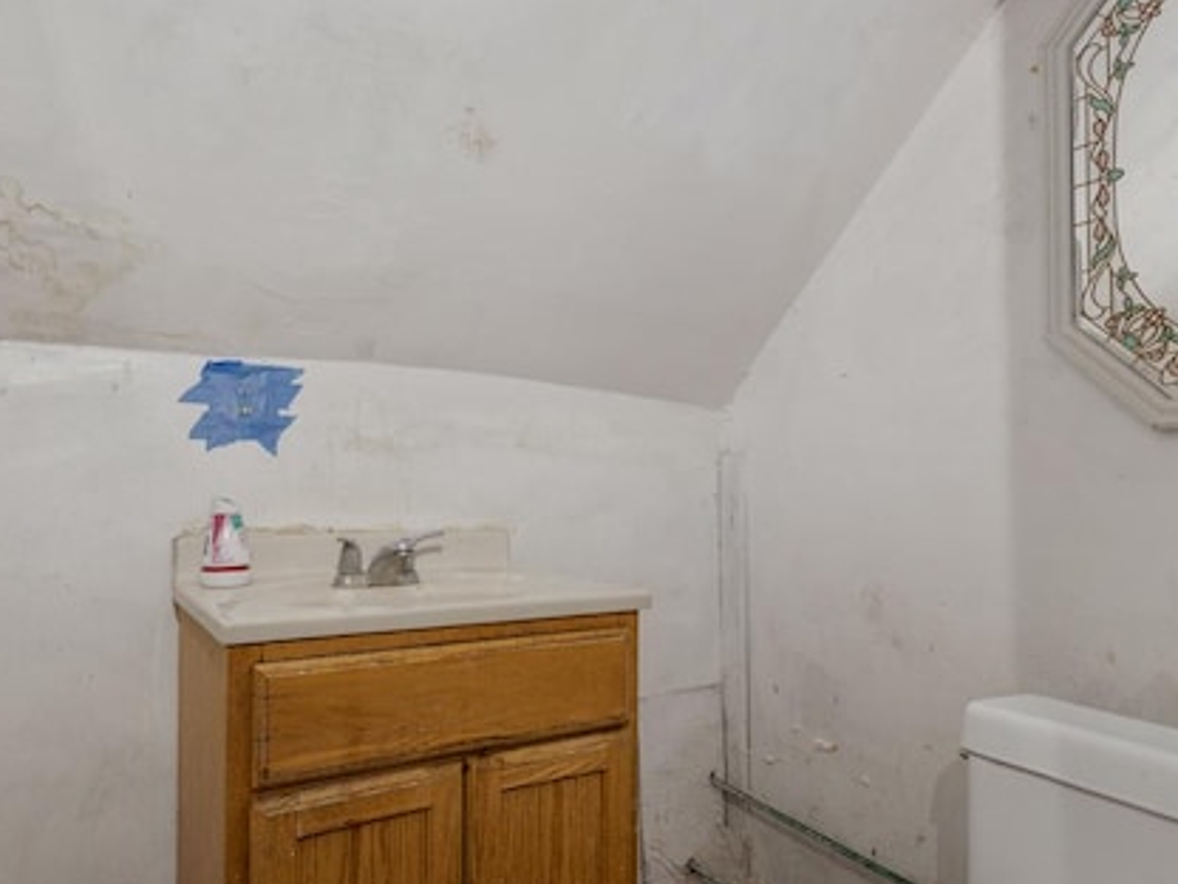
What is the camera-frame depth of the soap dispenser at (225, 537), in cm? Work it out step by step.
Edge pixels: (225, 498), (225, 587)
Real size across the line of sight: about 14.7 cm
Size in pixels = 587 - 498 = 89 px
Focal length: about 830 px
Distance = focal length * real size / size in pixels = 830 * 14.7 / 89 = 137.1 cm
